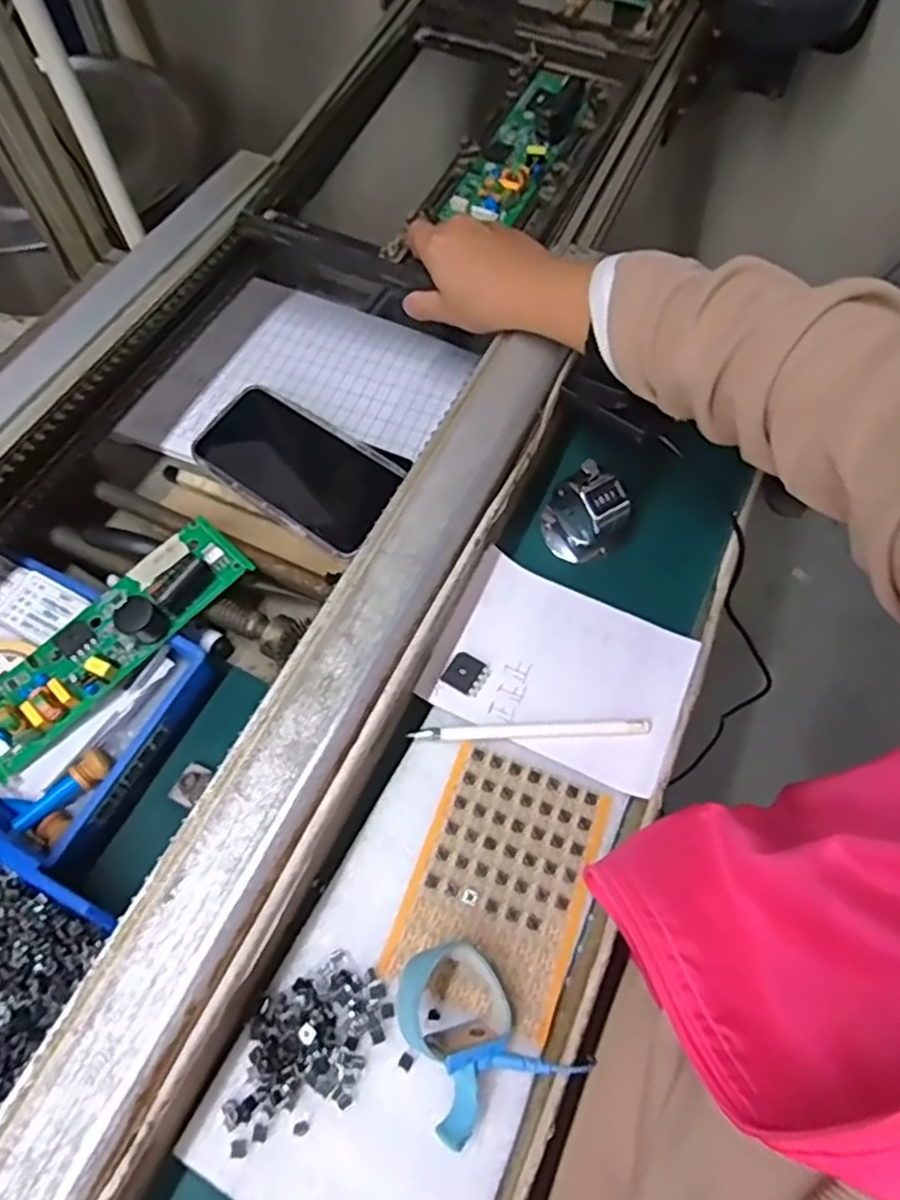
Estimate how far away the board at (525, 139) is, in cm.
56.0
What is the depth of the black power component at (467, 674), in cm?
39.4
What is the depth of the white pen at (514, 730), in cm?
38.4
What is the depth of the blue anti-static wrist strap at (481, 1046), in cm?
31.2
